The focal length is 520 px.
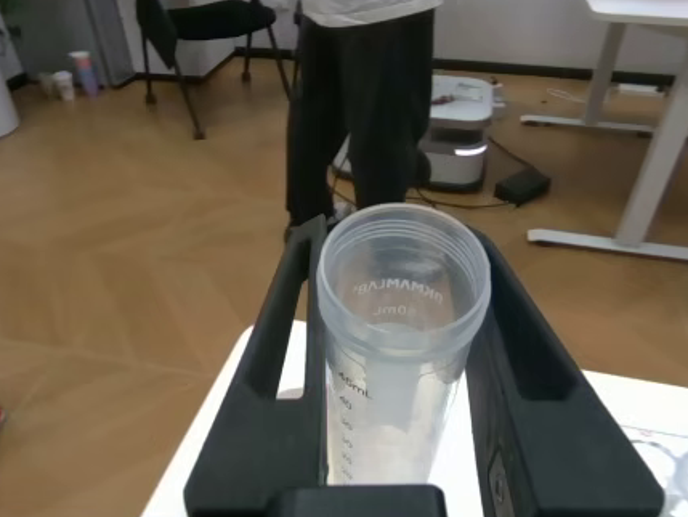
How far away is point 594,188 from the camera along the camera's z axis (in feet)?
6.376

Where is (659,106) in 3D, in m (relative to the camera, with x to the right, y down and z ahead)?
(1.565, -0.751, 2.545)

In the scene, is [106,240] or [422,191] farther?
[422,191]

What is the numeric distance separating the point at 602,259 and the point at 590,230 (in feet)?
0.514

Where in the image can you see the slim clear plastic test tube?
[396, 342]

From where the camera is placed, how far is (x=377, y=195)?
1.272 metres

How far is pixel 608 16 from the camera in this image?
3.817 ft

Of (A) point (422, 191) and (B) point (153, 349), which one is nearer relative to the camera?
(B) point (153, 349)

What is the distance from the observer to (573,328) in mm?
1376

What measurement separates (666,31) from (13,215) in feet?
6.752

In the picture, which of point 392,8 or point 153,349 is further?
point 153,349

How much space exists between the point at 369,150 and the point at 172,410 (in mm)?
752

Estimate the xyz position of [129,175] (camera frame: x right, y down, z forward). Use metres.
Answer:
(-0.843, -0.324, 2.030)

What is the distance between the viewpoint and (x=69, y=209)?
184.6 cm

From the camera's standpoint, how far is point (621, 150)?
2.179m

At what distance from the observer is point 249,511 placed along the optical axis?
87 millimetres

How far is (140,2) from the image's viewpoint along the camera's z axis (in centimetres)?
197.9

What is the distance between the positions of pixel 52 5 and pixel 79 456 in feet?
7.708
